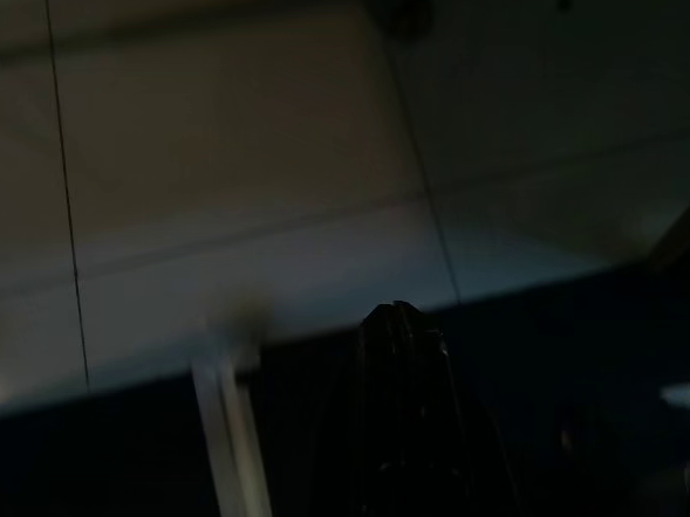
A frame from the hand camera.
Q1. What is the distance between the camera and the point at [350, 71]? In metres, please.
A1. It's about 0.764m away.

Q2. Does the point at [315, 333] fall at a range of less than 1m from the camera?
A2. Yes

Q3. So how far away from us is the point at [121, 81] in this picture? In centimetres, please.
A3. Somewhere near 77.7cm.

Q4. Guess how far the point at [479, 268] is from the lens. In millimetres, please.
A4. I'd estimate 649mm.

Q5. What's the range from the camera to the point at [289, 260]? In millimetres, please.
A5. That's 658mm.

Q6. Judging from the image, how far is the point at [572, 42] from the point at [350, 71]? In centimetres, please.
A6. It comes to 37.1cm.

